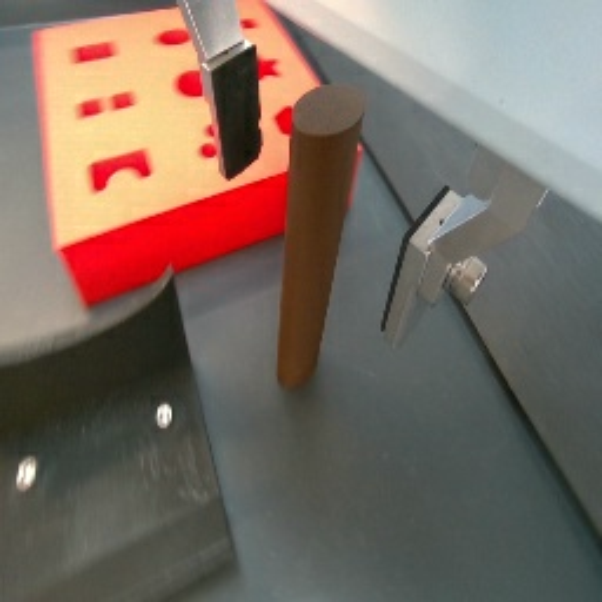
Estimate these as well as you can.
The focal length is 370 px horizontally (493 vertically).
What's the z-distance of the spot at (161, 161) from the camera? Measure in centimetres. -> Approximately 27.3cm.
What is the distance between the camera and the spot at (370, 455)? Measure in centimetres. -> Approximately 23.7cm.
In three-dimensional space, how far apart are the spot at (27, 389) and the spot at (370, 455)? Measure in centimetres. -> Approximately 20.2cm.
Using depth, how far is the spot at (24, 144) from the spot at (436, 438)? Measure in centimetres. -> Approximately 40.8cm.
Work out how far the spot at (436, 438) is from the camera's viewpoint. Measure in centimetres. -> Approximately 24.5cm.
what is distance of the spot at (313, 412) to the camera
Measure in centimetres. -> Approximately 24.7cm.
depth from camera for the spot at (27, 389)
Measure in centimetres. -> Approximately 19.8cm.
What's the z-distance of the spot at (24, 144) from the camera? Measure in centimetres. -> Approximately 34.5cm.
